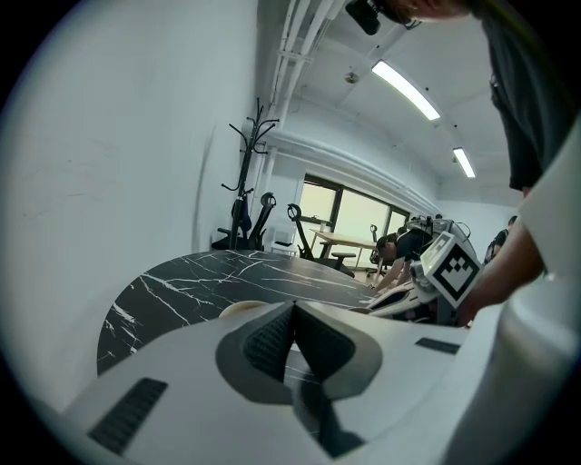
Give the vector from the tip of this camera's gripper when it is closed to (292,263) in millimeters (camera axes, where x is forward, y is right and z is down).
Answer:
(525, 4, 88)

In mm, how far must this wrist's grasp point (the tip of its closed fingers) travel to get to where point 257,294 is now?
276

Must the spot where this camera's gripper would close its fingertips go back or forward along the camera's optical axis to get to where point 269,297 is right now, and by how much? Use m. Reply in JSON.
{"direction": "forward", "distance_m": 0.233}

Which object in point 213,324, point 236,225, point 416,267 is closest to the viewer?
point 213,324

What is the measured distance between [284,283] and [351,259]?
2932 mm

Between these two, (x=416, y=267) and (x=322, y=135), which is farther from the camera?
(x=322, y=135)

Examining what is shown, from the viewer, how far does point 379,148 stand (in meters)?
2.327

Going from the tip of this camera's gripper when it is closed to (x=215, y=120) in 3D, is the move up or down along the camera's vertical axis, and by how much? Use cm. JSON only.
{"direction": "up", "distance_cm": 94.7}

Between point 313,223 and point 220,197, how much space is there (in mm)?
1862

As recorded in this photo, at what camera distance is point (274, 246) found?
202.6 centimetres

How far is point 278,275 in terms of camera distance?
1.595 feet

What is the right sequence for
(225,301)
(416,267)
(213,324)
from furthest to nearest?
(225,301) > (416,267) > (213,324)

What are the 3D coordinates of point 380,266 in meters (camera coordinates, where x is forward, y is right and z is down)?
(2.214, 1.668, 0.602)

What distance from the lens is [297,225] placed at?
51.46 inches

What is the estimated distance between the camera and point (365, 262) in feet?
9.996

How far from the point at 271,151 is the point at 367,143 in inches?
76.18

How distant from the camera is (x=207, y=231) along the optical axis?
1253 millimetres

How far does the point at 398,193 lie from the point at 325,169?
6.501 feet

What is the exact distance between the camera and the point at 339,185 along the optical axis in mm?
2717

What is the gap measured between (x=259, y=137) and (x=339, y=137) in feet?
6.564

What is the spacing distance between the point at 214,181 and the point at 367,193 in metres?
3.028

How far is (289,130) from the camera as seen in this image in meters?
1.927

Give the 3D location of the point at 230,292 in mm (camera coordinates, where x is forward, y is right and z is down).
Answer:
(321, -155, 153)

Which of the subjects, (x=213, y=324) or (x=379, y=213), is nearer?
(x=213, y=324)

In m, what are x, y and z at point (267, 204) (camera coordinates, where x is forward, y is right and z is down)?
(1.434, -0.245, -0.313)

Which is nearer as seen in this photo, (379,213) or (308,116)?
(308,116)

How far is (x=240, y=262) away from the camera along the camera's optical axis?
525 millimetres
